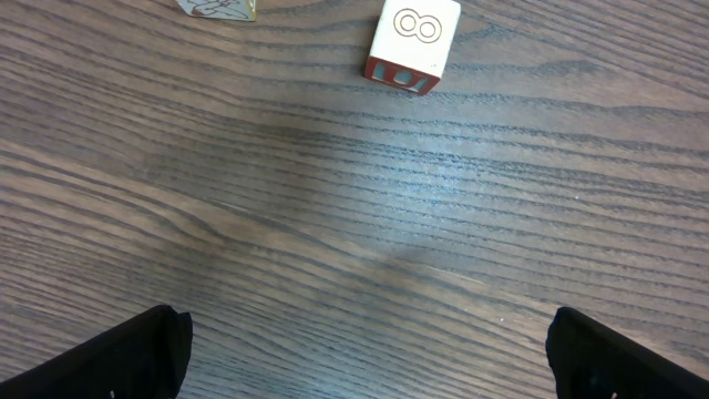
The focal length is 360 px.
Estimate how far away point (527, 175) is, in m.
0.175
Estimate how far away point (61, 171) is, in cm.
16.4
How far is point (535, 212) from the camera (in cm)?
17.6
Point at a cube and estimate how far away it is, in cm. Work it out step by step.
Position in the image: (417, 26)
Opposite edges: (377, 30), (448, 51)
Apparent size = sqrt((448 - 377)^2 + (51 - 30)^2) = 74 px
Physical size: about 2.9 cm
Depth = focal length * physical size / apparent size = 360 * 2.9 / 74 = 14.1 cm
